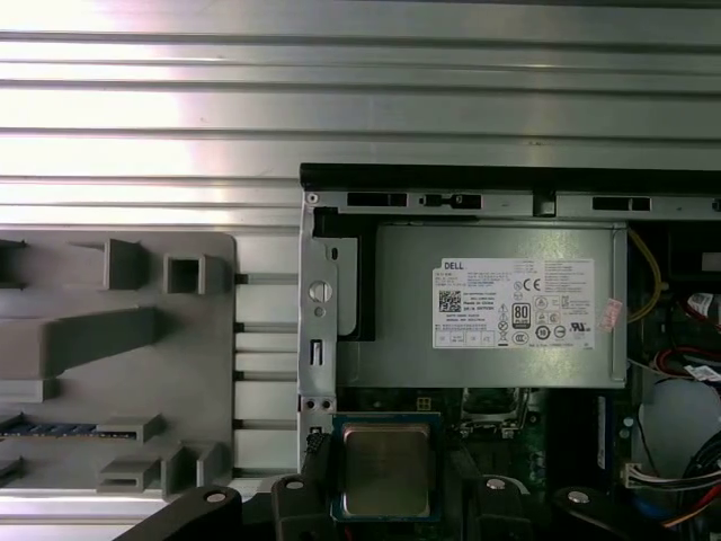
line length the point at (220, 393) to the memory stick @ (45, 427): 13.7 cm
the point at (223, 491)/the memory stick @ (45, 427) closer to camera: The point at (223, 491)
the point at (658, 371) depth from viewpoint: 33.8 cm
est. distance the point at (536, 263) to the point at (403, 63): 23.9 cm
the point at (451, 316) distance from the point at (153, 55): 33.5 cm
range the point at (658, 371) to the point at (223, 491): 35.1 cm
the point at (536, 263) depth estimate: 21.1 cm
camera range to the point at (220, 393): 36.0 cm
